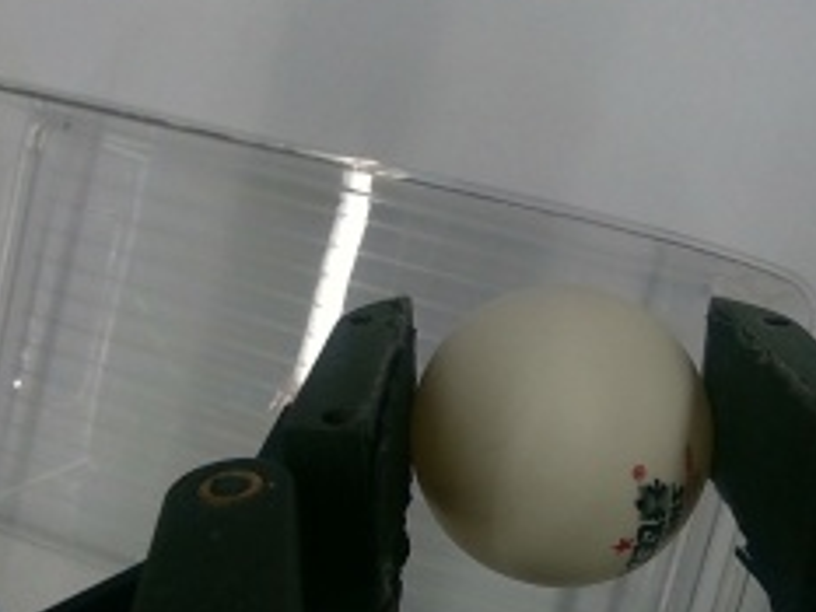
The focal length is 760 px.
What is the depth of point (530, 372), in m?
0.08
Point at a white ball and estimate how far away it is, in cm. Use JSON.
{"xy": [558, 435], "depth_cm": 7.6}
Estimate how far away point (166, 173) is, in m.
0.27
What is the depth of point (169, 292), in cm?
26.8
